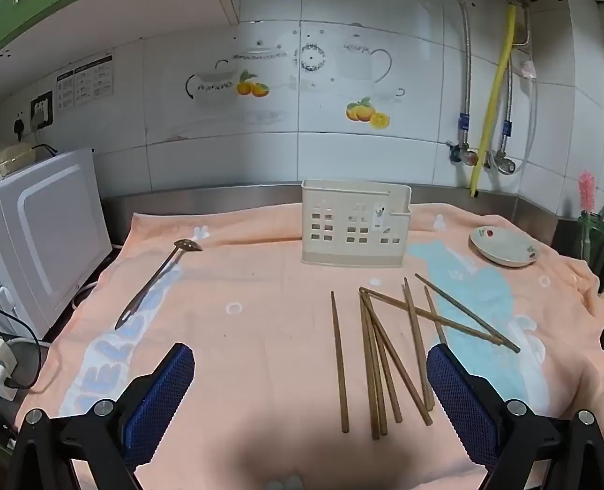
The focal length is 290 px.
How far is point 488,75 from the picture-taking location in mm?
522

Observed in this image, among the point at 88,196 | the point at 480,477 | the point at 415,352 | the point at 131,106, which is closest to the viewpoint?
the point at 480,477

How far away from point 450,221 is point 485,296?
27.2 cm

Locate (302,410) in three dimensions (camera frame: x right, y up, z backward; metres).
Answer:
(0.000, -0.169, -0.260)

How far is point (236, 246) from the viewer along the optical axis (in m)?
0.575

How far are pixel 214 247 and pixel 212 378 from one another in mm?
319

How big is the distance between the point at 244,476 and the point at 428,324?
31.3 centimetres

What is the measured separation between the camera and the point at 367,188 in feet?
1.696

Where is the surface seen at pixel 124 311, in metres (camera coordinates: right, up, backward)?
(-0.279, -0.099, -0.381)

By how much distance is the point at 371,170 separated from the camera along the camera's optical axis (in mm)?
625

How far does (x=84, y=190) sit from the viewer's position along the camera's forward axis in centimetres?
43.1

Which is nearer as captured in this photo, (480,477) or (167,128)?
(480,477)

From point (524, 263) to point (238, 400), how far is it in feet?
1.990

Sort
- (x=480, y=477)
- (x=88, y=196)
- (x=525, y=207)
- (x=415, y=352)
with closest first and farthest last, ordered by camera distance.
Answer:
(x=480, y=477), (x=415, y=352), (x=88, y=196), (x=525, y=207)

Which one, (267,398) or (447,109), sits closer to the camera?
(267,398)

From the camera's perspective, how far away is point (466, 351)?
32.4cm

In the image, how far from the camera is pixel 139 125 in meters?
0.515

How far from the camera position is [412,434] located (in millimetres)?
226

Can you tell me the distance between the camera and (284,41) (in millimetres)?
478

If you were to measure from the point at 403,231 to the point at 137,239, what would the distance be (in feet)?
1.831

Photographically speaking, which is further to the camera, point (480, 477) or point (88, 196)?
point (88, 196)

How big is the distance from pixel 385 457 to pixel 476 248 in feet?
1.785

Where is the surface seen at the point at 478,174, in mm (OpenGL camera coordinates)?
(452, 191, -632)
